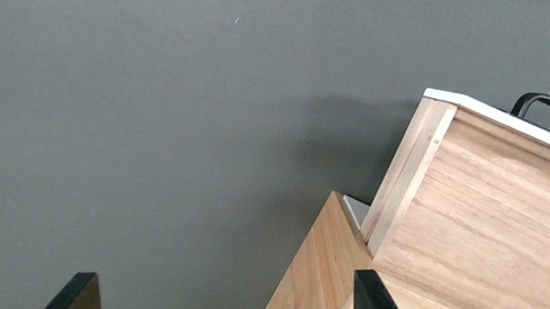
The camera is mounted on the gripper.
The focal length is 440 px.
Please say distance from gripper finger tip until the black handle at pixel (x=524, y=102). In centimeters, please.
The fingertips are 37.8 centimeters from the black handle at pixel (x=524, y=102).
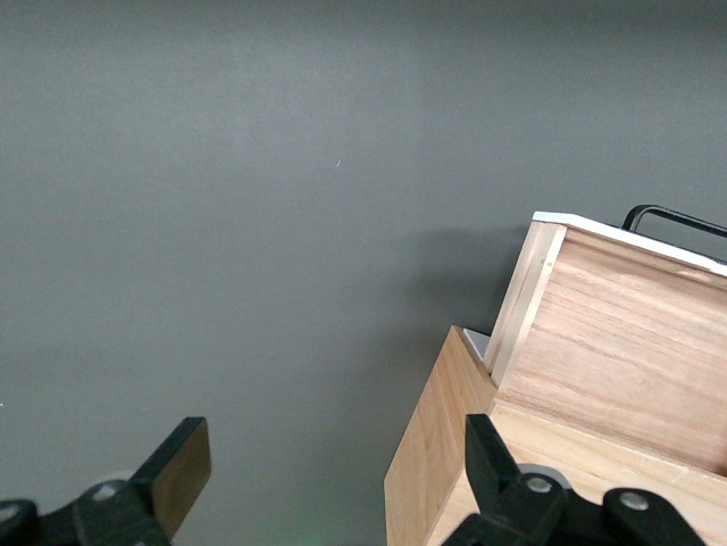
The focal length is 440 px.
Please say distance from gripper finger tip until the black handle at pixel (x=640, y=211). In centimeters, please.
The fingertips are 38.6 centimeters from the black handle at pixel (x=640, y=211).
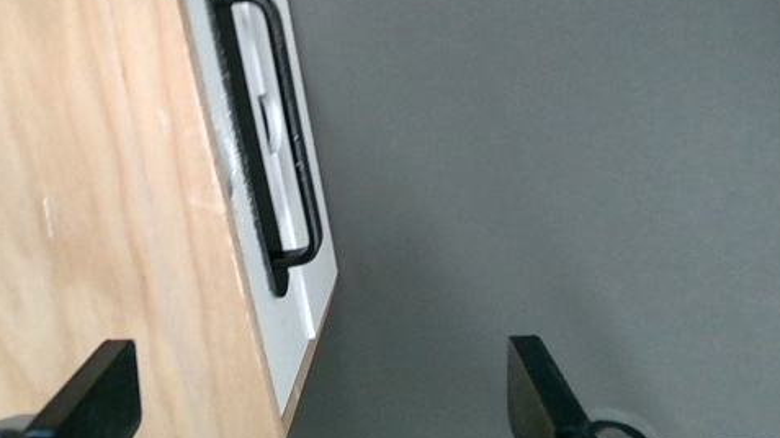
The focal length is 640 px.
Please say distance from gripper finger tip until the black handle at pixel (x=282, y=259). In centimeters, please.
The fingertips are 22.8 centimeters from the black handle at pixel (x=282, y=259).
